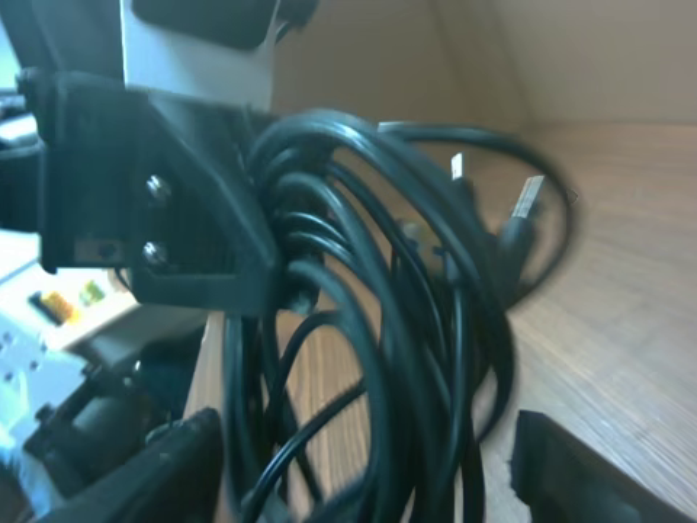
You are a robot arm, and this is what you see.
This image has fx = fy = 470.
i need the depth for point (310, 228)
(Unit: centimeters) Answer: about 11.0 centimeters
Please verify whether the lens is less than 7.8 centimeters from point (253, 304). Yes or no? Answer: no
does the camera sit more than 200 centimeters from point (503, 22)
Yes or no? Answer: no
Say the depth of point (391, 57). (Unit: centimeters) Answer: about 87.8 centimeters
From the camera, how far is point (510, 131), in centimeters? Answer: about 94.3 centimeters
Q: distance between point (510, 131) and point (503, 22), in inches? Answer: about 8.0 inches
